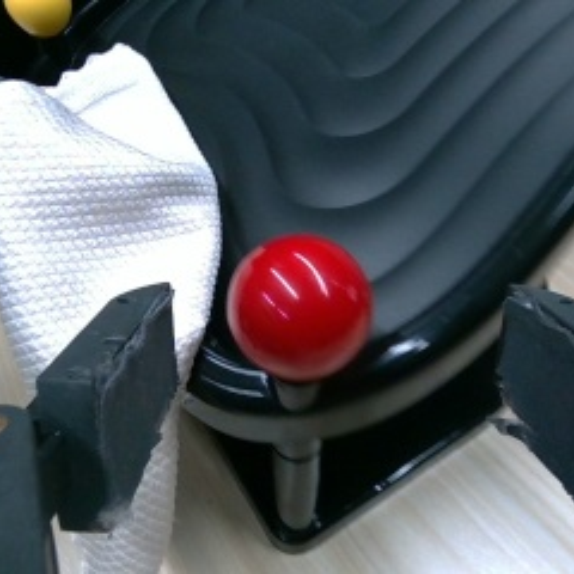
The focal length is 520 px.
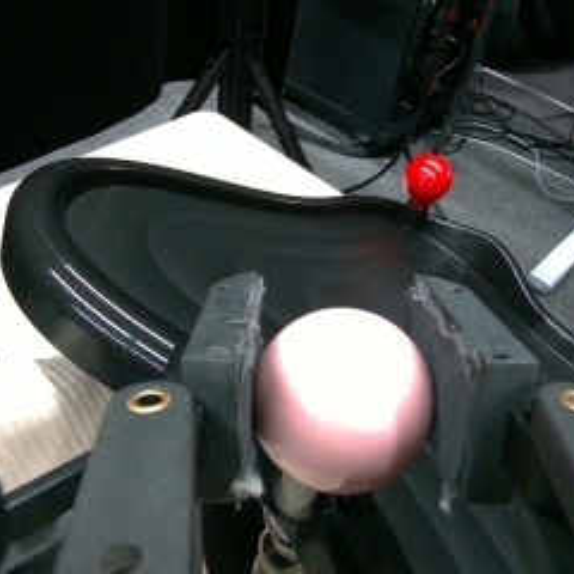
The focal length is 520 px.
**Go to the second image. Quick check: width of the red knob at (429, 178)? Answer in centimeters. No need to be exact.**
approximately 3 cm

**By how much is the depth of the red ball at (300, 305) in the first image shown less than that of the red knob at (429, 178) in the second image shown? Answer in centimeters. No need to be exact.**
22 cm

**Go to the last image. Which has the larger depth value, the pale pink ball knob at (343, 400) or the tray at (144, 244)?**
the tray

